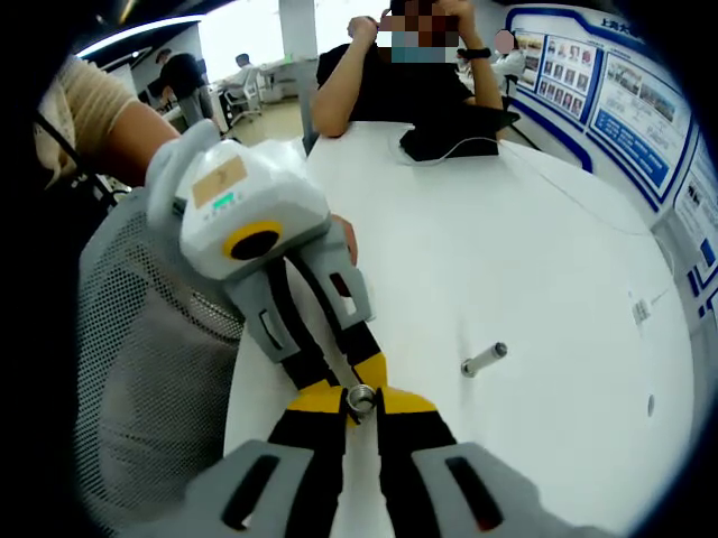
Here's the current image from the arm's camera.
Give me the range from the camera to pixel [386, 167]. I need it in metres. Reply in plain English.

Looks like 0.360 m.

Is pixel [322, 216] located more distant from the camera compared to pixel [385, 295]? (Y/N)

N

i need the depth for pixel [512, 109]
I need it in metres. Reply in plain English.

I'd estimate 2.498 m.

What's the z-distance of pixel [231, 189] from the camera (metres)? Reply in plain English.

It's roughly 0.075 m from the lens.

Estimate the camera's range to pixel [380, 278]. I need it in metres. Reply in plain English.

I'd estimate 0.238 m.

